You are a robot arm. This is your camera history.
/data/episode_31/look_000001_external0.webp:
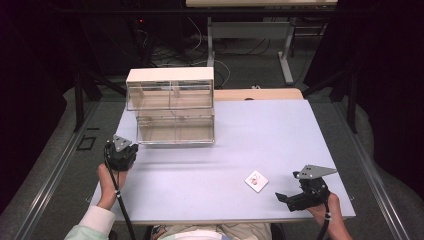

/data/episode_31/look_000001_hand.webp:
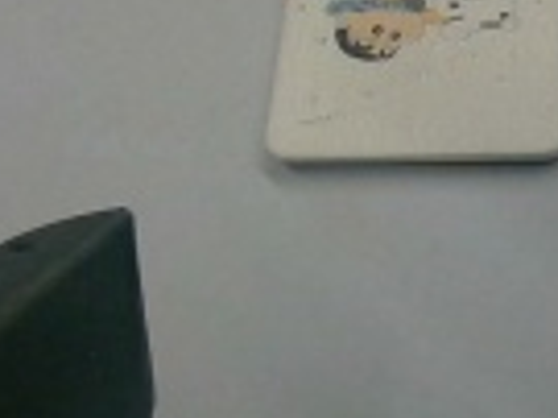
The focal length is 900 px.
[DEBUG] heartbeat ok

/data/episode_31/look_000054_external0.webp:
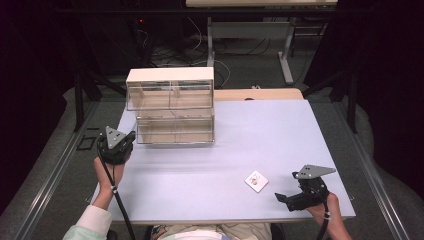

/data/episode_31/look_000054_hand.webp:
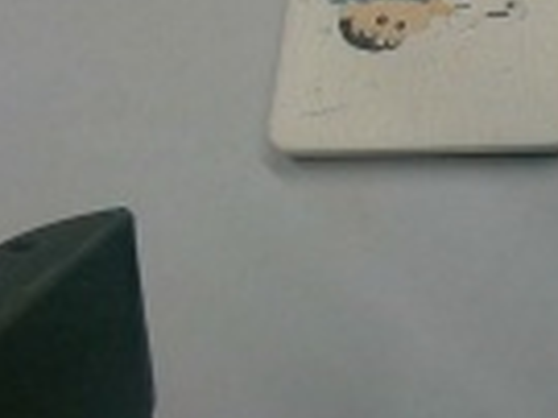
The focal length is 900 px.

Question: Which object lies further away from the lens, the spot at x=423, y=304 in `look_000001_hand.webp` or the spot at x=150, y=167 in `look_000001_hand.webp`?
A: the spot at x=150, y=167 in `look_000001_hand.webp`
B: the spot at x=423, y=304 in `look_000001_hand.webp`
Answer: A

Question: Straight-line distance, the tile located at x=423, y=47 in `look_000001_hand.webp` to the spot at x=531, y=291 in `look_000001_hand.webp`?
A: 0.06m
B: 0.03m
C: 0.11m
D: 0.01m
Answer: A

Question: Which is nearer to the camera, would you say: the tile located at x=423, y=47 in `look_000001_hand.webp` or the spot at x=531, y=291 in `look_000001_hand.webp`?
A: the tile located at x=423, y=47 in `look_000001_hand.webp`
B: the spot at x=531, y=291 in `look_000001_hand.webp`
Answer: B

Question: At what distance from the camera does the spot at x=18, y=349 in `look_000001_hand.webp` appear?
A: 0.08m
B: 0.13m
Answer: A

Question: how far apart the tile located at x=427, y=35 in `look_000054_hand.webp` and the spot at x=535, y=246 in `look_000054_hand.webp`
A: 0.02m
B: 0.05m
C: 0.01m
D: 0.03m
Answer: B

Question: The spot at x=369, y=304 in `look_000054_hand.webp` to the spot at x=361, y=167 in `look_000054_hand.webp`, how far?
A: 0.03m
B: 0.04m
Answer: A

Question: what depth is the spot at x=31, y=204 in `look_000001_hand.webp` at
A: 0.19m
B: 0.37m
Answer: A

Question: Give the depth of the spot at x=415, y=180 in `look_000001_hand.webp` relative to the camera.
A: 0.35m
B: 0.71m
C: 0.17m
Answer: C

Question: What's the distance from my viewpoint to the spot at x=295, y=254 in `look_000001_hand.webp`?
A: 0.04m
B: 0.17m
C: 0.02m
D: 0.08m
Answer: B

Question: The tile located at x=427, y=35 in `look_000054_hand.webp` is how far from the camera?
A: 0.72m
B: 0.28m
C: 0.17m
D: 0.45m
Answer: C

